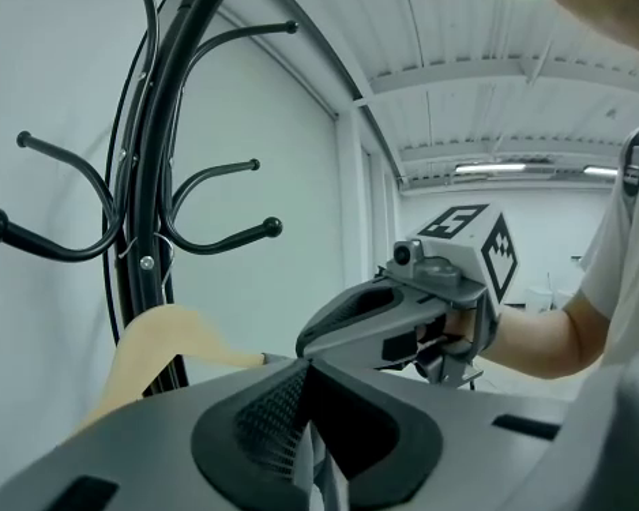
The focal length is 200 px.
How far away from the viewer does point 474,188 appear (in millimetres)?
3523

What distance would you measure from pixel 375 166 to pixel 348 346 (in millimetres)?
2758

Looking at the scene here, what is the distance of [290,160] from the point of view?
1.100 m

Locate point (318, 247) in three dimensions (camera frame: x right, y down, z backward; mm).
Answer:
(-9, -54, -1348)

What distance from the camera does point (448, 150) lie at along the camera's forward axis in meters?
2.647

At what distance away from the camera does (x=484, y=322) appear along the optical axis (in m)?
0.126

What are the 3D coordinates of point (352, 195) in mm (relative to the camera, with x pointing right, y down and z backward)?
(267, -489, -1641)

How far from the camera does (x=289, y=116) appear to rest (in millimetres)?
1091

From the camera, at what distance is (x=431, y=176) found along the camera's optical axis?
401.5 cm

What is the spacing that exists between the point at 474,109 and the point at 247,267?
2859 millimetres

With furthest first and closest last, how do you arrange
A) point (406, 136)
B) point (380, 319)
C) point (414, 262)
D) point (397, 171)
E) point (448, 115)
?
1. point (397, 171)
2. point (406, 136)
3. point (448, 115)
4. point (414, 262)
5. point (380, 319)

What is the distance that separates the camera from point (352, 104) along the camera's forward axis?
1.584 meters

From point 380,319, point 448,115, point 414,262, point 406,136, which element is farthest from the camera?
point 406,136

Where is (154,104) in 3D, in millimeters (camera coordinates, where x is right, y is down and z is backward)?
(-160, -154, -143)

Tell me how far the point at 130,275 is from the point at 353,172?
1703mm

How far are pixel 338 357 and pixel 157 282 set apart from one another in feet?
0.556

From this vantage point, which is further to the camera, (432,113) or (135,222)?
(432,113)

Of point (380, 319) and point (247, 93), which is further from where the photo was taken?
point (247, 93)

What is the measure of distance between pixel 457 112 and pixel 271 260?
2.647 metres

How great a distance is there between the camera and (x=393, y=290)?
6.51 inches

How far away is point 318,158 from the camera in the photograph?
1.370 meters

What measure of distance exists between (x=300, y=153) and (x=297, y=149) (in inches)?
1.35

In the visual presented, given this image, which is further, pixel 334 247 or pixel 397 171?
pixel 397 171
